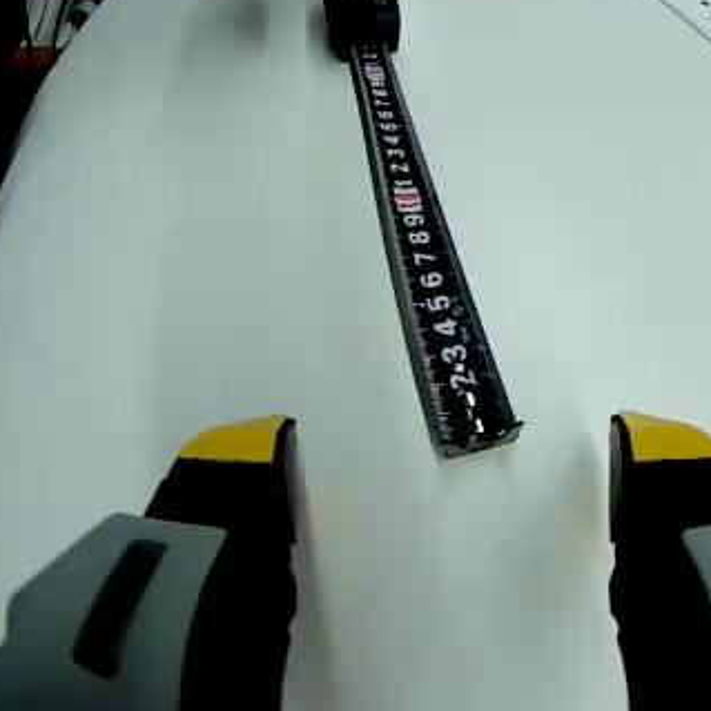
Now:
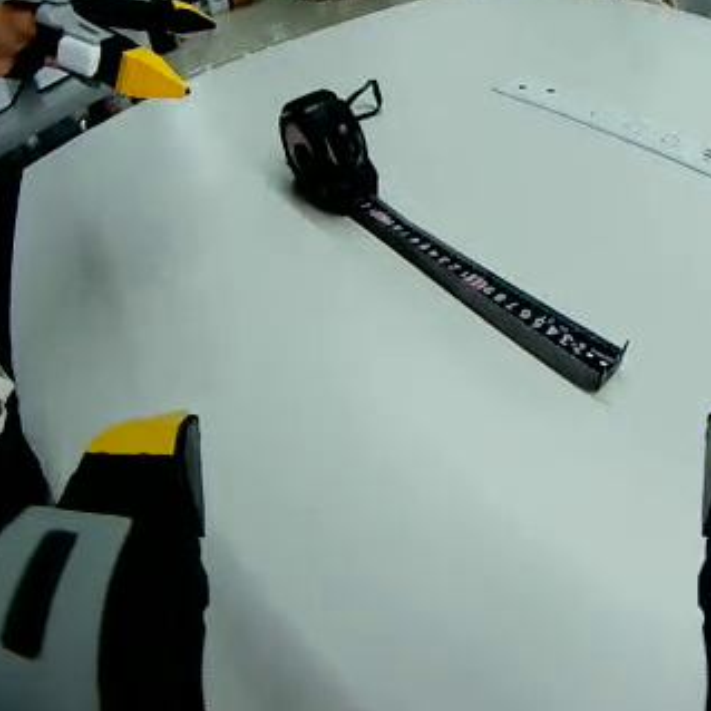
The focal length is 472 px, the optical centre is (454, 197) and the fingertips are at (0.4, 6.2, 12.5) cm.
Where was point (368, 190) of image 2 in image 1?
[383, 40]
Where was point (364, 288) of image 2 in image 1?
[305, 148]
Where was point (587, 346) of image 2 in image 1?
[473, 381]
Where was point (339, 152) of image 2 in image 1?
out of view
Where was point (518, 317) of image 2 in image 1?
[418, 276]
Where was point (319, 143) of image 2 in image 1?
out of view
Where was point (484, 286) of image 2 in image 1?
[414, 211]
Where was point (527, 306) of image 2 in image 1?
[443, 269]
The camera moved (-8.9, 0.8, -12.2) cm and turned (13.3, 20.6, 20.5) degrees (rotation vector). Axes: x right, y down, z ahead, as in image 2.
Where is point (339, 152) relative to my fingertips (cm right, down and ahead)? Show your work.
Match in image 1: out of view, so can't triangulate
Estimated depth: about 34.6 cm
Right of the camera: about -8.6 cm
Down from the camera: about -3.4 cm
From the fingertips = (right, down, depth) - fingertips = (-8.6, -3.4, 34.6) - (0.4, 6.2, 12.5) = (-9.0, -9.6, 22.1) cm
If I closed now, would that point be between the fingertips? no
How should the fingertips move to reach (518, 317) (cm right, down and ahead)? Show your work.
Match in image 1: (418, 276)
Lens distortion: small
Without the rotation = (418, 276) rotated by (-13.3, -20.6, -20.5) degrees = (286, 450)
Shift in x = 286 - 518 = -232 px
Pixels from centre = 286 - 454 = -168 px
Depth = (focal length * move right - pixels from centre * move ahead) / shift = (472 * (-8.9) - (-168) * (-12.2)) / (-232) = (-4200.8 - 2049.6) / (-232) = -6250.4 / (-232) = 26.9 cm
Right of the camera: about 3.7 cm
Down from the camera: about 7.0 cm
From the fingertips = (right, down, depth) - fingertips = (3.7, 7.0, 26.9) - (0.4, 6.2, 12.5) = (3.3, 0.8, 14.4) cm
If I closed now, would that point be between the fingertips? no
